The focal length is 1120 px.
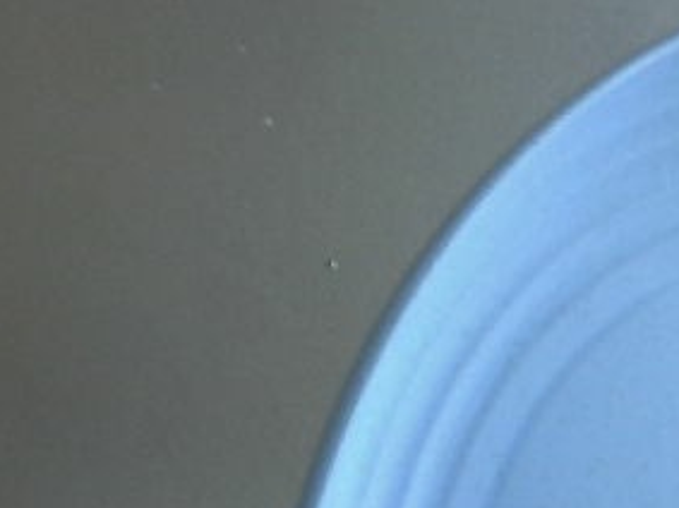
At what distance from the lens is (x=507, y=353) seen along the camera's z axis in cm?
17.5

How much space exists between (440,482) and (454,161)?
18.0 cm

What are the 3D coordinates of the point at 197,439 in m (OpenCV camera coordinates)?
(-0.040, 0.052, 0.316)

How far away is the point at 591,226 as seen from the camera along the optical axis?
0.579 ft

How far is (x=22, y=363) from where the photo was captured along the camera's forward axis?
29.3 centimetres

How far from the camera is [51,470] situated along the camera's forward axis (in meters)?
0.300

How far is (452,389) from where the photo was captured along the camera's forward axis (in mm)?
168

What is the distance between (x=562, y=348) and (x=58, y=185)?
0.158m

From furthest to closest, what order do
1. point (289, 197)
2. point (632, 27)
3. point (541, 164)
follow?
point (632, 27)
point (289, 197)
point (541, 164)

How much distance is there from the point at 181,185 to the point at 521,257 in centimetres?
15.6

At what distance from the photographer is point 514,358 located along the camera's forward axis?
176 mm

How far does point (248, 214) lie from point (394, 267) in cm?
4.9

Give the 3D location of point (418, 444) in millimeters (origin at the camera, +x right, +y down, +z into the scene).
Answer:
(11, 27, 167)

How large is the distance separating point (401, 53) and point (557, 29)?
0.176ft

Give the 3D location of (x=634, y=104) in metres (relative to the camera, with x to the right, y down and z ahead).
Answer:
(0.042, -0.022, 0.166)

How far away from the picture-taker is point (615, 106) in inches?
6.44

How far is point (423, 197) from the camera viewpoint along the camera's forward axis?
1.106ft

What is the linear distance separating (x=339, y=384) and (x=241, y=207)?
61 mm

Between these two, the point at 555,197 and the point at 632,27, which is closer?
the point at 555,197

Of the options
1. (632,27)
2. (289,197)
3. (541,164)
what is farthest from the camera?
(632,27)

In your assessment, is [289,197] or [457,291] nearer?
[457,291]

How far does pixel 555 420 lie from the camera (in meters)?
0.184

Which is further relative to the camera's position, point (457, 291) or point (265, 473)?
point (265, 473)
